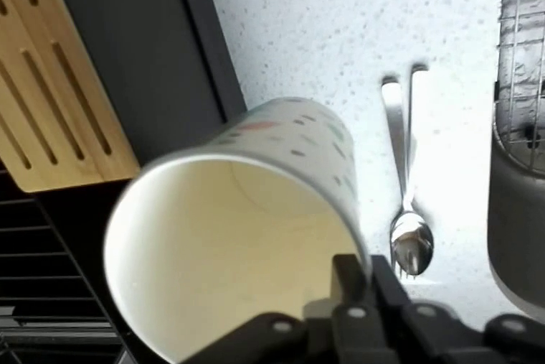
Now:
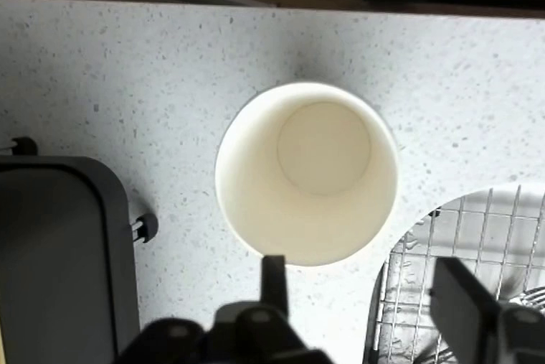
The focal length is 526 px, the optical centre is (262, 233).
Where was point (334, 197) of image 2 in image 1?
out of view
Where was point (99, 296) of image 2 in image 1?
[181, 29]
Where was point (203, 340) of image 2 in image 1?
on the gripper
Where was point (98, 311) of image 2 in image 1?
[185, 46]
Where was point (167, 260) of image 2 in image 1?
out of view
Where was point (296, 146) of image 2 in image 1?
out of view
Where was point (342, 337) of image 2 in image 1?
[467, 36]
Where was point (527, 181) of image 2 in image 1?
out of view
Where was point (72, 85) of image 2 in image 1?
out of view
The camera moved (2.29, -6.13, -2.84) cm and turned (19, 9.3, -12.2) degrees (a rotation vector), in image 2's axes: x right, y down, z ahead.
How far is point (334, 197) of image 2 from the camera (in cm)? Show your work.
In image 1: out of view, so can't triangulate
Depth: about 36.3 cm
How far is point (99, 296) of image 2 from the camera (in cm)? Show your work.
In image 1: (181, 29)
Lens distortion: small
Corrected for the turn = (181, 29) rotated by (-19, -9.3, 12.2) degrees = (126, 188)
Parallax in y = 188 - 296 = -108 px
Pixels from centre = 188 - 233 = -45 px
Depth = (focal length * move down - pixels from centre * move ahead) / parallax = (526 * (-6.13) - (-45) * (-2.84)) / (-108) = (-3224.38 - 127.8) / (-108) = -3352.18 / (-108) = 31.0 cm
